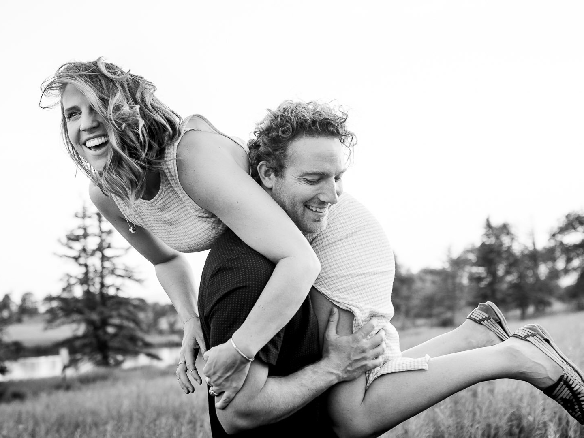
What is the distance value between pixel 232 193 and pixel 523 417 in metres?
3.52

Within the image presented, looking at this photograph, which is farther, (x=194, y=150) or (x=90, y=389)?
(x=90, y=389)

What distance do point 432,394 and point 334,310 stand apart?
514 mm

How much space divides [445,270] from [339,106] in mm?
66529

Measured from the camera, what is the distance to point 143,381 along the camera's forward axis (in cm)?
1881

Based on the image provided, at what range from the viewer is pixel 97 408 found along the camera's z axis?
10.6 m

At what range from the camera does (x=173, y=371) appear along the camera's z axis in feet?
81.7

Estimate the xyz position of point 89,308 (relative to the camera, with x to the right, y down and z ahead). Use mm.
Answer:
(-11269, 4996, 30252)

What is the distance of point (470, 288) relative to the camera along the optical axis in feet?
197

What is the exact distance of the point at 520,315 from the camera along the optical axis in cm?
6014

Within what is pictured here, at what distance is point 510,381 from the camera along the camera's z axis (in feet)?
22.1

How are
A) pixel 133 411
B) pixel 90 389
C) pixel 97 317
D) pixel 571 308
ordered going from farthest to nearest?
pixel 571 308, pixel 97 317, pixel 90 389, pixel 133 411

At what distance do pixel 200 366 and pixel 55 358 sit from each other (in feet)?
215

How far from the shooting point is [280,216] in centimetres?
208

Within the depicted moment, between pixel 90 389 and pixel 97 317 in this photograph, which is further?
pixel 97 317

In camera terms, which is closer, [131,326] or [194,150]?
[194,150]

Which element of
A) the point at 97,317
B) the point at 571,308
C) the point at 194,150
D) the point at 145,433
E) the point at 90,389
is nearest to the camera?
the point at 194,150

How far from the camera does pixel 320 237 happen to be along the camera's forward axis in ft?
8.19

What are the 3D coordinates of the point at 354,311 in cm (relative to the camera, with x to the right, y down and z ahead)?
(26, 38, 232)

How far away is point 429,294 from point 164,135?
65.1 metres

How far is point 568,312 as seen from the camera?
5222 centimetres

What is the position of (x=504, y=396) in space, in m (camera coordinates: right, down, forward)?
(2.01, 1.69, 5.40)

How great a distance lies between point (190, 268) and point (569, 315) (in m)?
41.8
